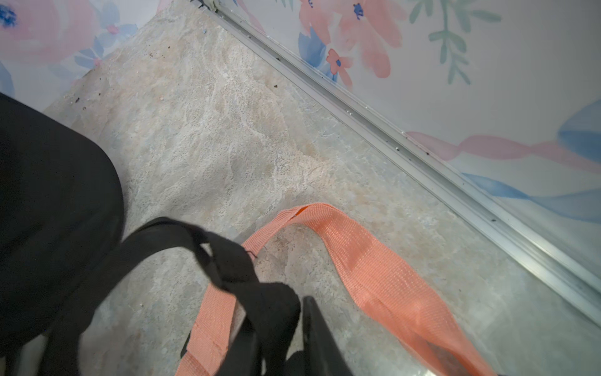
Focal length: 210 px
* **far object the spot at pixel (283, 197) vs the peach strap seen at (373, 261):** spot at pixel (283, 197)
* **real distance the peach strap seen at (373, 261) to the spot at pixel (59, 163) (cm):** 31
* **the spot at pixel (346, 239) camera distance (cm):** 18
* **closer to viewer the spot at pixel (457, 217) vs the spot at pixel (451, 30):** spot at pixel (451, 30)
* **the spot at pixel (91, 212) range from camera (cm):** 22
* **the spot at pixel (59, 163) depth value (cm):** 21
